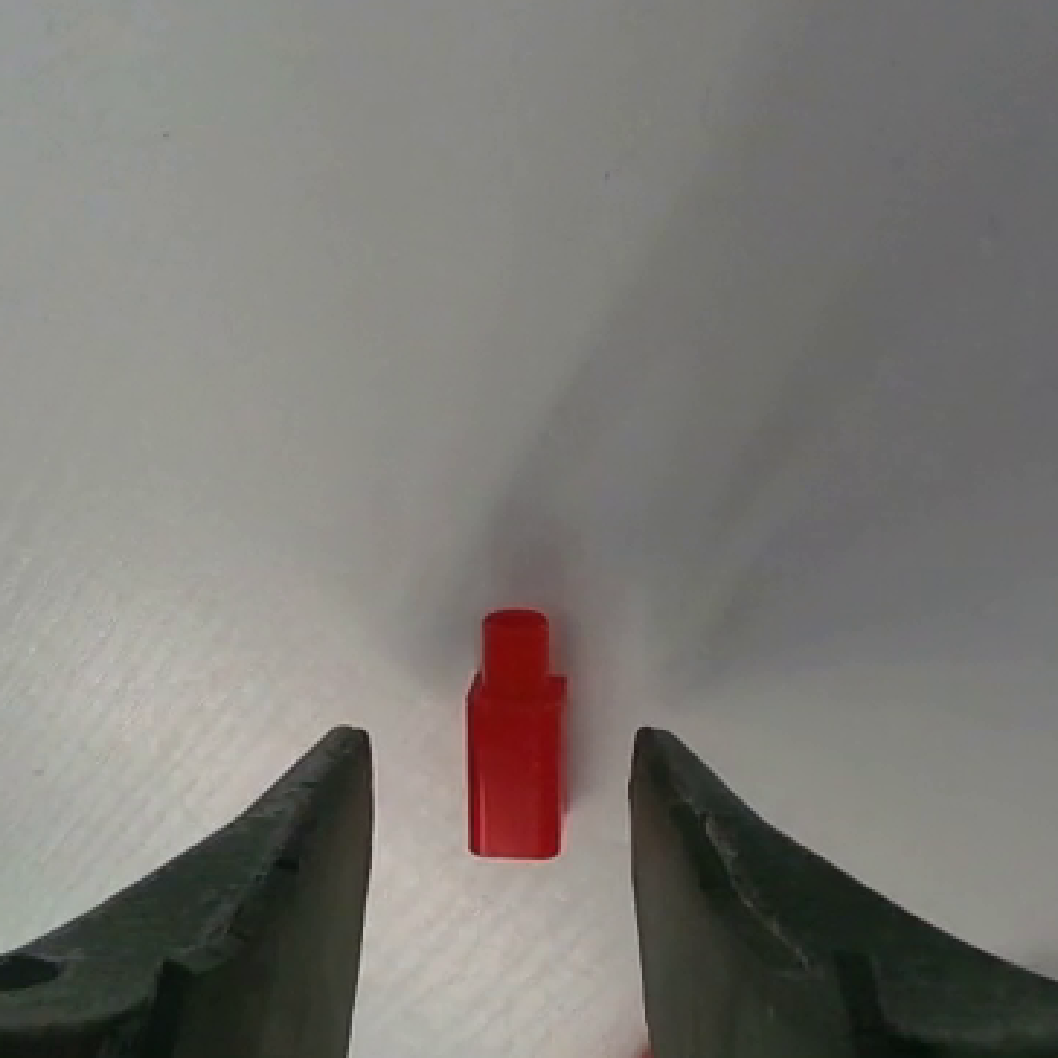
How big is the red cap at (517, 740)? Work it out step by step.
Real span ≈ 3.6 cm
Edge pixels: (517, 608), (517, 858)
Span in pixels = 858 - 608 = 250 px
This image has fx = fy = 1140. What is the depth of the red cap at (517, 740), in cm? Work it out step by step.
Depth = focal length * real span / span in pixels = 1140 * 3.6 / 250 = 16.4 cm
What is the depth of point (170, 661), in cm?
16.5
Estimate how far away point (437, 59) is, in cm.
13.5
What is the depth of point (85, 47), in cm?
13.9
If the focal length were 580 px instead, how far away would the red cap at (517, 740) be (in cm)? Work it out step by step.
Depth = focal length * real span / span in pixels = 580 * 3.6 / 250 = 8.4 cm
